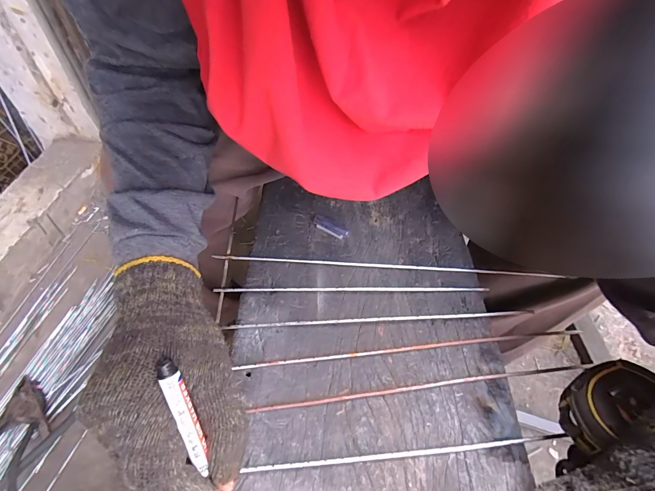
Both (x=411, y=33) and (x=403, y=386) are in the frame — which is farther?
(x=403, y=386)

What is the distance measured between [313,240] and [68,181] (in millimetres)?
849

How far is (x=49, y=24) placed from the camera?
76.6 cm

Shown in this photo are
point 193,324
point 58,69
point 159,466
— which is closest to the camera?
point 159,466

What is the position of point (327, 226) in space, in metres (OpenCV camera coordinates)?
(0.000, -0.021, 0.383)

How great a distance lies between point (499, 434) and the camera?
0.270m

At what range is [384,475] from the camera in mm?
247

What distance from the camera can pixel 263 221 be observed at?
394 millimetres

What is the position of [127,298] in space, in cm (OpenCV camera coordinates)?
(-14.0, 3.8, 23.0)

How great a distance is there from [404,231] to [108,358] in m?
0.316

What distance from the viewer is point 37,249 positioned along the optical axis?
787mm

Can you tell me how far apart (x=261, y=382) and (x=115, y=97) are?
0.849 feet

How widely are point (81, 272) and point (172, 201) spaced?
73.2cm

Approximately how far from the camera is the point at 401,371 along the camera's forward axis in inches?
11.71

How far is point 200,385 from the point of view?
0.201m

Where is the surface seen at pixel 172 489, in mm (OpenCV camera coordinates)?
(-79, 124, 166)

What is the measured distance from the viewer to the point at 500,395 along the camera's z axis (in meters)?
0.288

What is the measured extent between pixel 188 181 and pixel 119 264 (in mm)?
84

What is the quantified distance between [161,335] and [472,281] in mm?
306

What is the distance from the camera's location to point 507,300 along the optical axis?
16.63 inches

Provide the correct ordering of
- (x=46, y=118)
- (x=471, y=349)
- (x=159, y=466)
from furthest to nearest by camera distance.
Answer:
(x=46, y=118), (x=471, y=349), (x=159, y=466)

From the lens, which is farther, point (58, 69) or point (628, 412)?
point (58, 69)

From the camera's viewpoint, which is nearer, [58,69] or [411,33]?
[411,33]
